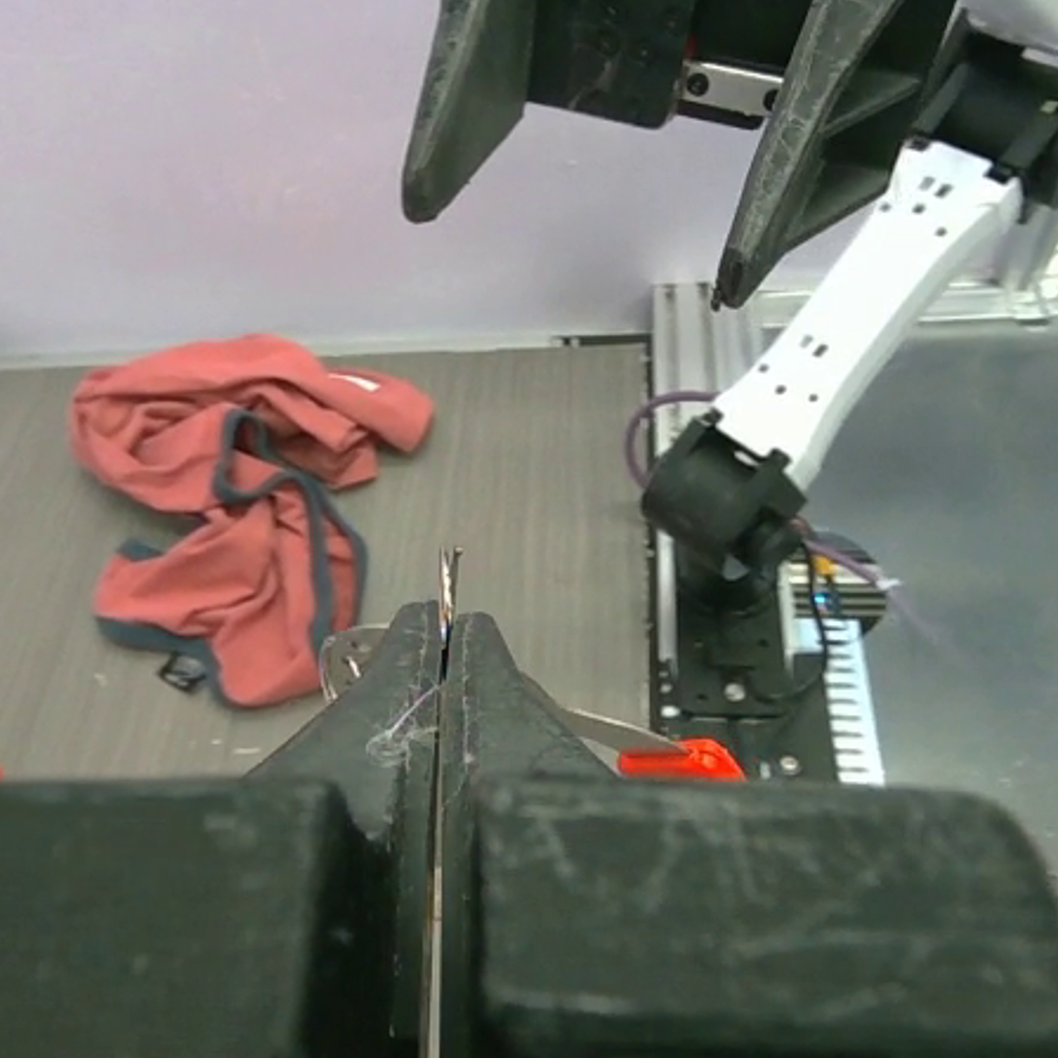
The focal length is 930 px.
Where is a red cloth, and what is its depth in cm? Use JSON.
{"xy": [227, 433], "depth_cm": 69.5}
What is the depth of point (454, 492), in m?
0.727
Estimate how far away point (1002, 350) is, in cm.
71.9
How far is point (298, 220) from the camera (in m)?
0.803
